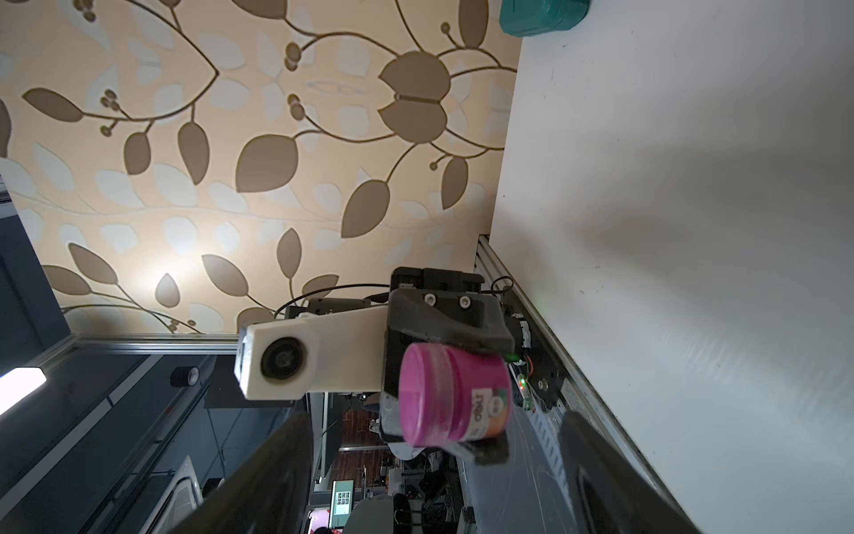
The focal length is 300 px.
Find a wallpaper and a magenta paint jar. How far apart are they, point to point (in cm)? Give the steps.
Wallpaper: pixel (247, 152), depth: about 59.4 cm
Magenta paint jar: pixel (455, 384), depth: about 10.1 cm
Offset in the image plane: about 44.3 cm
Depth offset = 59.4 - 10.1 = 49.3 cm
Total distance = sqrt(offset in the image plane^2 + depth offset^2) = sqrt(44.3^2 + 49.3^2) = 66.3 cm
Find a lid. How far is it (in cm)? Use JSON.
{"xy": [425, 390], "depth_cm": 9.9}
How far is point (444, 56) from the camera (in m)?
0.548
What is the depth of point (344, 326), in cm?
16.8
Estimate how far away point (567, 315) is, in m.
0.338
